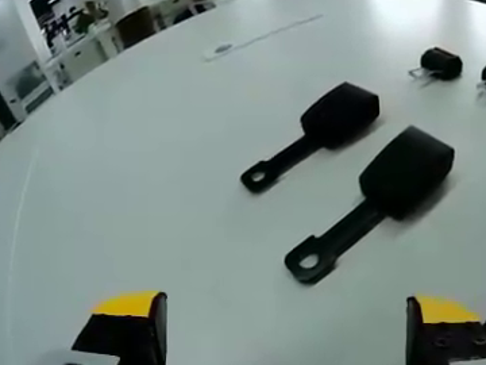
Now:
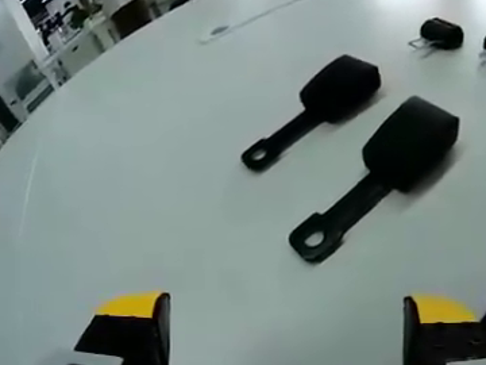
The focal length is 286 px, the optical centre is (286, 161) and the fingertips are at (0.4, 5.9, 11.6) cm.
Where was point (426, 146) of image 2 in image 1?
[421, 175]
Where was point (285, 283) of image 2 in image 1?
[279, 302]
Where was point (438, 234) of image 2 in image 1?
[429, 260]
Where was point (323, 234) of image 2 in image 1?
[318, 257]
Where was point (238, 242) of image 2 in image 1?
[234, 260]
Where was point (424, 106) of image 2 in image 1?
[421, 136]
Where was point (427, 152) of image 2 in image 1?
[421, 181]
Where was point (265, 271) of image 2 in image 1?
[260, 289]
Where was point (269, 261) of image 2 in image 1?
[264, 281]
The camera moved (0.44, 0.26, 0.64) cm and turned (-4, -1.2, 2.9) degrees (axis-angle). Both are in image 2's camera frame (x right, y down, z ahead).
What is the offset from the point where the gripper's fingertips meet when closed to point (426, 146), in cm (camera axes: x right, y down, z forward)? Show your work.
Match in image 1: (421, 175)
Lens distortion: too large to triangulate
Depth by eye ≈ 18.2 cm
Right of the camera ≈ 9.7 cm
Down from the camera ≈ -1.0 cm
Offset = (right, down, depth) - fingertips = (9.7, -1.0, 18.2) - (0.4, 5.9, 11.6) = (9.3, -6.9, 6.6) cm
Between the fingers? no
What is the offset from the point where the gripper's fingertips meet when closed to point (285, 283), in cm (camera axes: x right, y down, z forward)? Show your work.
Match in image 1: (279, 302)
Lens distortion: too large to triangulate
Depth by eye ≈ 17.3 cm
Right of the camera ≈ -0.1 cm
Down from the camera ≈ 7.9 cm
Offset = (right, down, depth) - fingertips = (-0.1, 7.9, 17.3) - (0.4, 5.9, 11.6) = (-0.5, 2.0, 5.7) cm
Between the fingers? no
